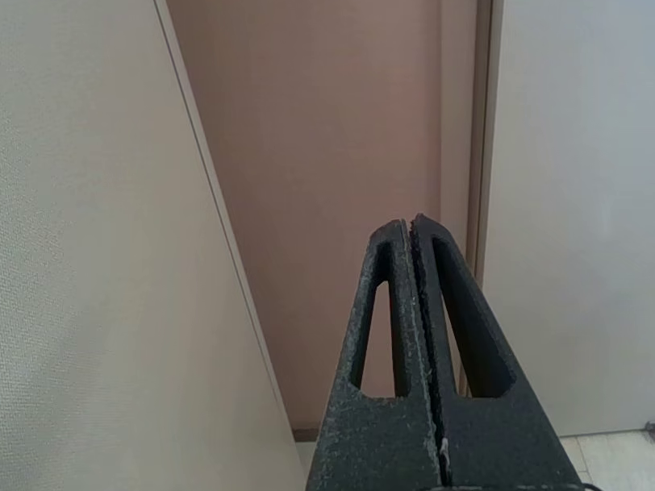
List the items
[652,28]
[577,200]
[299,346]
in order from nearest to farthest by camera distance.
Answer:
[652,28], [577,200], [299,346]

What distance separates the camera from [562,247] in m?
0.610

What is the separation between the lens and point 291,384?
86.2cm

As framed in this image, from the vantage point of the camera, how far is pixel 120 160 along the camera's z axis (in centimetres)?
35.3

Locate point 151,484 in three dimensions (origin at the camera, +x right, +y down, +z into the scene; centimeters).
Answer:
(-12.1, 16.6, 36.6)

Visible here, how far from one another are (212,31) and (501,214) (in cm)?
36.6

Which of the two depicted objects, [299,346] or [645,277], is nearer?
[645,277]

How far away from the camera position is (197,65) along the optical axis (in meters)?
0.571

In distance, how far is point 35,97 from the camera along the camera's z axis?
0.904 feet

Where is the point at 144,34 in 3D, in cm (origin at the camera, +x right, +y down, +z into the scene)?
(-13.6, -15.8, 40.7)

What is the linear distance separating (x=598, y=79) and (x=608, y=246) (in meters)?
0.211

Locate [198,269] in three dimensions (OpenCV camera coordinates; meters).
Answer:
(-0.115, 0.022, 0.479)

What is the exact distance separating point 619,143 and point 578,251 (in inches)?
5.55

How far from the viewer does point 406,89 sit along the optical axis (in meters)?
0.562

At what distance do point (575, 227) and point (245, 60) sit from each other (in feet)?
1.354

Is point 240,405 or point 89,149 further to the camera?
point 240,405

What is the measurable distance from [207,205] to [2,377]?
0.961ft

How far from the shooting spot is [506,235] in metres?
0.604

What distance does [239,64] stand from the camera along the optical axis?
0.566 meters

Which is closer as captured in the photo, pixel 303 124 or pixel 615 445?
pixel 303 124

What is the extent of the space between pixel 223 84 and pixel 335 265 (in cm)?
26.9

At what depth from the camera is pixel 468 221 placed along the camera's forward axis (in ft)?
2.016

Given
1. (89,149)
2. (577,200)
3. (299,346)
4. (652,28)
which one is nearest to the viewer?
(89,149)
